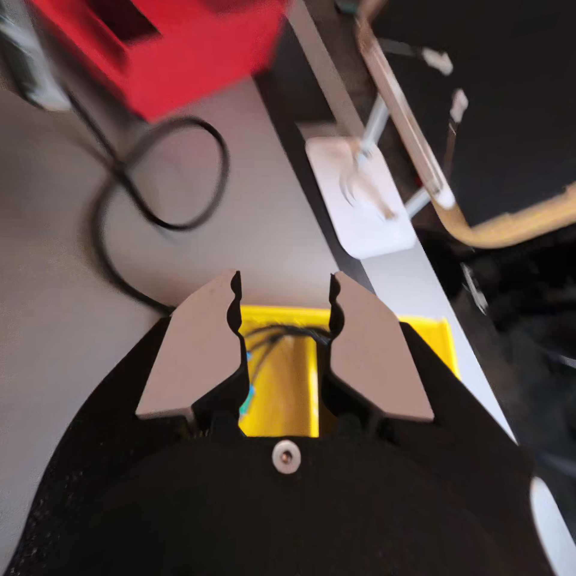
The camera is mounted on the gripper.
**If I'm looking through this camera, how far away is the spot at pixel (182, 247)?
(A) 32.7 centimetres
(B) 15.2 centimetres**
A

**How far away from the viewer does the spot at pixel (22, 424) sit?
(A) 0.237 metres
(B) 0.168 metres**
A

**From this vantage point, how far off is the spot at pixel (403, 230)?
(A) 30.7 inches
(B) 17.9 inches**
B

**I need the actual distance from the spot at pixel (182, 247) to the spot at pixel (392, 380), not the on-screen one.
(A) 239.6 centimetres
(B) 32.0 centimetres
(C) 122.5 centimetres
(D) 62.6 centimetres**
B

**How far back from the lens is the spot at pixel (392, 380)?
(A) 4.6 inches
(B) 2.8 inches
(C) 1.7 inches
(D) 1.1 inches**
B

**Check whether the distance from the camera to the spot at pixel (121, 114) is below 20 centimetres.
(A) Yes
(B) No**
B

